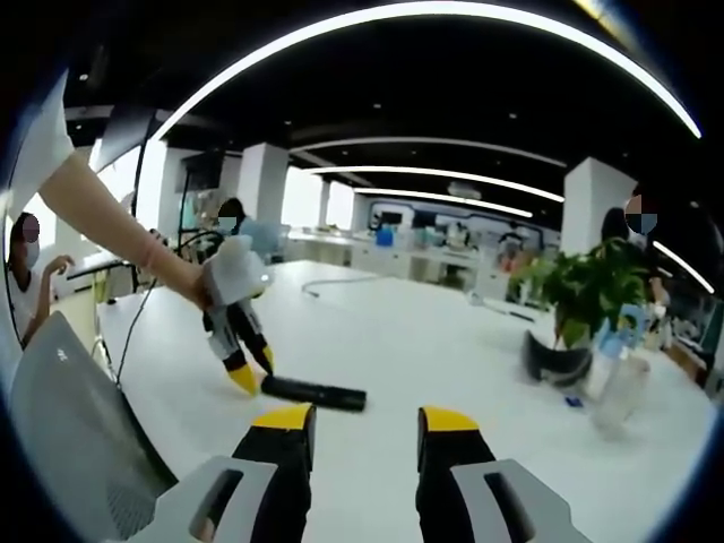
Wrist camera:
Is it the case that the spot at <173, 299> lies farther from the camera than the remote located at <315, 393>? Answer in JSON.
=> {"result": true}
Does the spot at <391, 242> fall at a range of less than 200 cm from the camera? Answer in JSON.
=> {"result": false}
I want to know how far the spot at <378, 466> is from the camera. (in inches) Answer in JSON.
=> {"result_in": 8.2}
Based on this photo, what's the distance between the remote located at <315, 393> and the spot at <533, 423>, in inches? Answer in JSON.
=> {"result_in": 13.4}
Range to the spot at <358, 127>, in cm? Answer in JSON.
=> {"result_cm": 270.8}
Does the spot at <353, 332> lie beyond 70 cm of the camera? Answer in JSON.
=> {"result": false}
